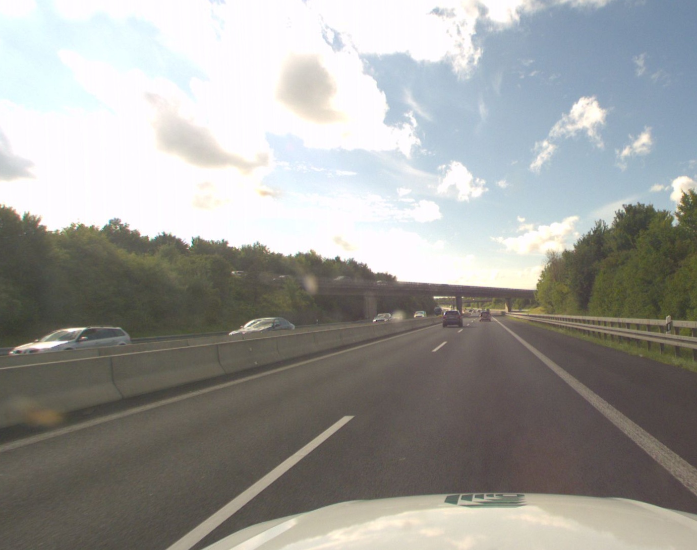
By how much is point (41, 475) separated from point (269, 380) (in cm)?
664

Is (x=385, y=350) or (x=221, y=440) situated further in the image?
(x=385, y=350)

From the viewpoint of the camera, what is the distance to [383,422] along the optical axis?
683 cm

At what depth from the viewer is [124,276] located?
4723 centimetres

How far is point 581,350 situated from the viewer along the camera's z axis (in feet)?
54.5

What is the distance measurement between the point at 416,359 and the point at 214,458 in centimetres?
1055

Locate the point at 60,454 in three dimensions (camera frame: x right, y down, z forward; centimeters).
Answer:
(-307, 202, 641)

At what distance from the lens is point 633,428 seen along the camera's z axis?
211 inches

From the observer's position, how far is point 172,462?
569cm

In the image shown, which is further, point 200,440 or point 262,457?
point 200,440

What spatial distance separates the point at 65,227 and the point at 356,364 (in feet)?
142

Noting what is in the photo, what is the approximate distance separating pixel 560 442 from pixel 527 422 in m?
1.16

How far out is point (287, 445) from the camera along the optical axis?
6.02m

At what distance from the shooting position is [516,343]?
21737 mm

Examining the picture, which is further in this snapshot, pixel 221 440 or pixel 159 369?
pixel 159 369

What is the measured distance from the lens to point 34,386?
881 cm

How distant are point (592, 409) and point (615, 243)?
35551 millimetres

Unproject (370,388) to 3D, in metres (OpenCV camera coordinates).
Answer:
(0.51, 2.27, 9.97)

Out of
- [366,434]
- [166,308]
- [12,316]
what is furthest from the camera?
[166,308]

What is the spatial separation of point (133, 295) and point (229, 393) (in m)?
39.4

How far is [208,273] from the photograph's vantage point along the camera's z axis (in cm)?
6285

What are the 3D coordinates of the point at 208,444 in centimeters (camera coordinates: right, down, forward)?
(-157, 202, 637)

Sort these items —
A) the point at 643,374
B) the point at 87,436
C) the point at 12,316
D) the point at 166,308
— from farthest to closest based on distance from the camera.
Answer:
the point at 166,308
the point at 12,316
the point at 643,374
the point at 87,436
